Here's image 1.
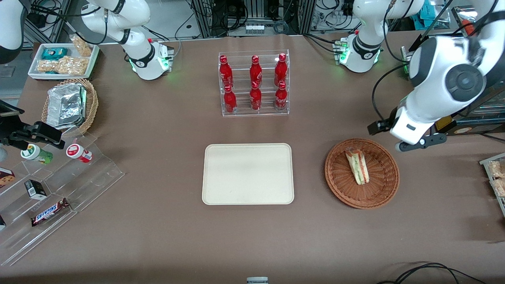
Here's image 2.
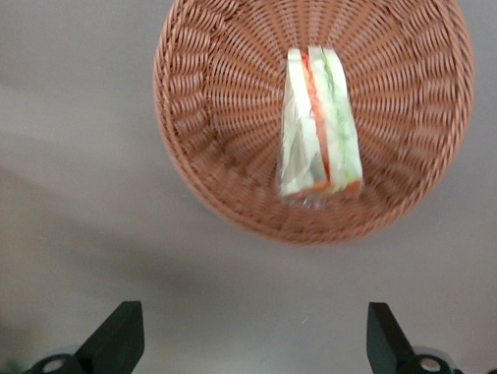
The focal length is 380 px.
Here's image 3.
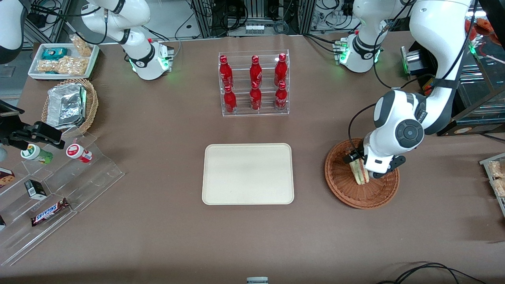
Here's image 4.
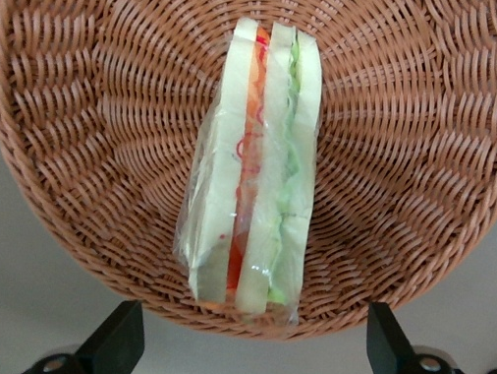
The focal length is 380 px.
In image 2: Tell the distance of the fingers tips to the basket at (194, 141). roughly 26.1 centimeters
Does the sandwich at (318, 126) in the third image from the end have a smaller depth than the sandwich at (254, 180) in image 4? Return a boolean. false
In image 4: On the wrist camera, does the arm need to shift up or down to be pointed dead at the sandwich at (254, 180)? up
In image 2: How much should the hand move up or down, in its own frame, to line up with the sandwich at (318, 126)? 7.4 centimeters up
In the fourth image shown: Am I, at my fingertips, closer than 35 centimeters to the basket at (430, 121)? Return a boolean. true
